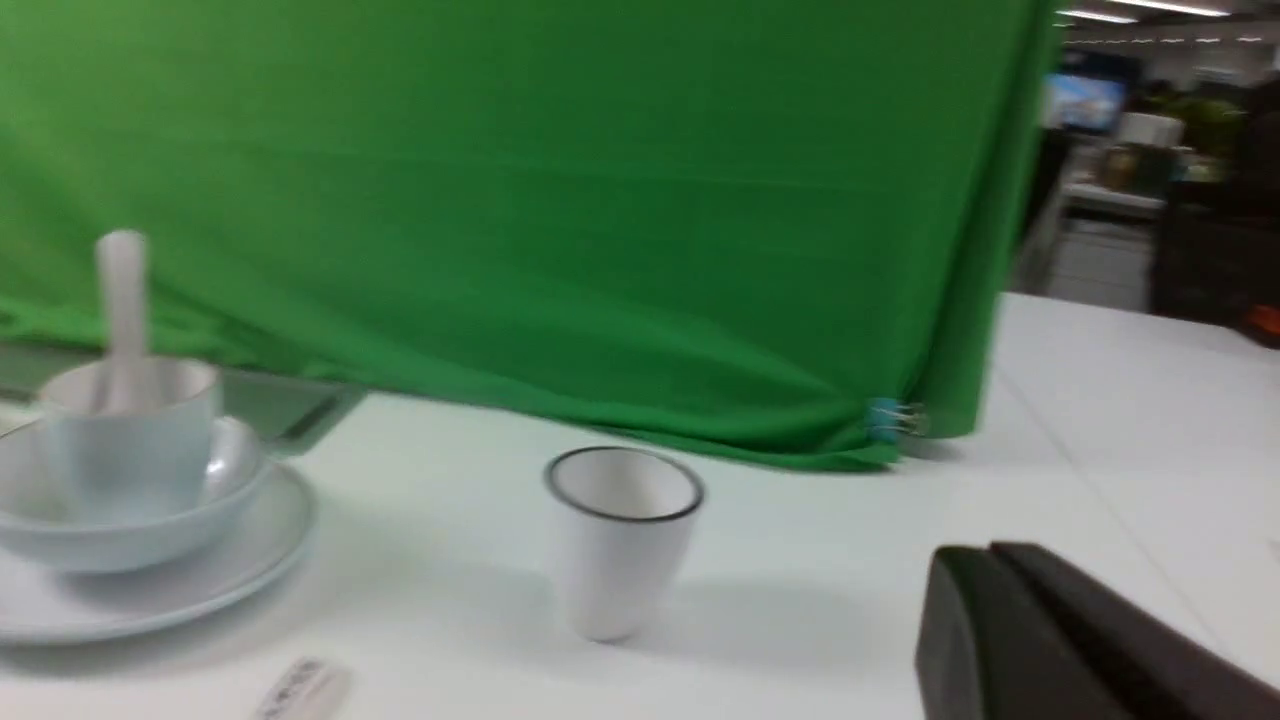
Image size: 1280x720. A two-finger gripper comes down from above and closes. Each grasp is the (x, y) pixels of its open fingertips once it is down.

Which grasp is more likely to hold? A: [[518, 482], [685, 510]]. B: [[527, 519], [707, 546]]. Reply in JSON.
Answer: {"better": "B", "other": "slips"}

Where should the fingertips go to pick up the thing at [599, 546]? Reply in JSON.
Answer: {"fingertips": [[525, 522], [708, 551]]}

